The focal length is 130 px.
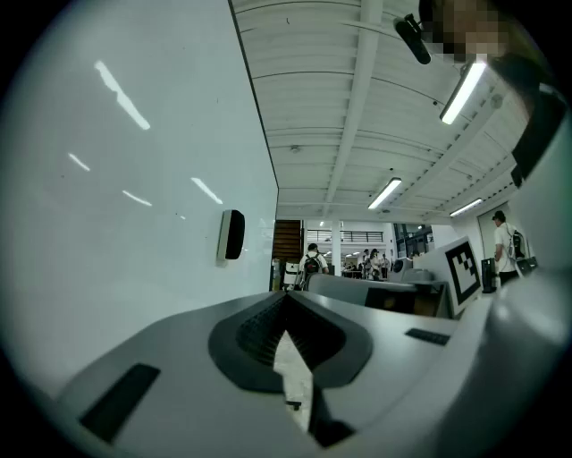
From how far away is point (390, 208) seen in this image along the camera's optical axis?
3.461 m

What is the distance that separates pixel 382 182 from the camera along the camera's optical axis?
8.616ft

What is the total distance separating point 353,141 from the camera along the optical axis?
1818mm

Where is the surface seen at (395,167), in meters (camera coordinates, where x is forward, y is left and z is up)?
(2.152, -2.189, 1.202)

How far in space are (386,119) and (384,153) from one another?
27.39 inches

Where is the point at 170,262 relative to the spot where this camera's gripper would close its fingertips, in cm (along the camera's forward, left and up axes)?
(4.2, 17.2, 0.4)

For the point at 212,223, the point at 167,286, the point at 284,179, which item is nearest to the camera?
the point at 167,286

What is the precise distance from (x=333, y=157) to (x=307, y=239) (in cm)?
221.5

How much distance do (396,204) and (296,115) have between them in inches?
138.61

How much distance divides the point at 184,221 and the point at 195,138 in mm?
143

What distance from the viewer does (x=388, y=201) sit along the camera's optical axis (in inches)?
127.55

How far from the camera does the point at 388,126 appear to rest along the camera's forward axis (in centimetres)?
144.2

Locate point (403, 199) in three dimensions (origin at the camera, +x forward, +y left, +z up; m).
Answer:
(2.900, -3.115, 0.757)

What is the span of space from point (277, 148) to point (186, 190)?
7.918 ft

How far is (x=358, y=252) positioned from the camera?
3712 mm

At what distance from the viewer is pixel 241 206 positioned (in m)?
0.398

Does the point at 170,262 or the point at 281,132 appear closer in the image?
the point at 170,262

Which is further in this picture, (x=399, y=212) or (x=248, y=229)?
(x=399, y=212)

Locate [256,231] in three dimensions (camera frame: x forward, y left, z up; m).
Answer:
(0.561, 0.125, -0.016)

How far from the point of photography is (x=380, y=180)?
8.456ft

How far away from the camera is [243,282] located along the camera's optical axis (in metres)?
0.418

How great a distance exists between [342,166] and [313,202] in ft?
4.785

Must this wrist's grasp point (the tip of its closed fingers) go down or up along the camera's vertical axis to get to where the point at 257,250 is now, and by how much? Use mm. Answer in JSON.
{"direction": "down", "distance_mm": 50}

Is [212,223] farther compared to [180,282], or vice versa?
[212,223]

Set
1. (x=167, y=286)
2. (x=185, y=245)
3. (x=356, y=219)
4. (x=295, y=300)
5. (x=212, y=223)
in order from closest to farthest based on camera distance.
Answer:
(x=295, y=300), (x=167, y=286), (x=185, y=245), (x=212, y=223), (x=356, y=219)

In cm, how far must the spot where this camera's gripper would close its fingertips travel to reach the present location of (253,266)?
44.5

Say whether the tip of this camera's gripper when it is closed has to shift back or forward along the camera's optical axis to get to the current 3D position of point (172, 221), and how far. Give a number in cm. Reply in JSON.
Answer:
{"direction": "forward", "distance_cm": 4.9}
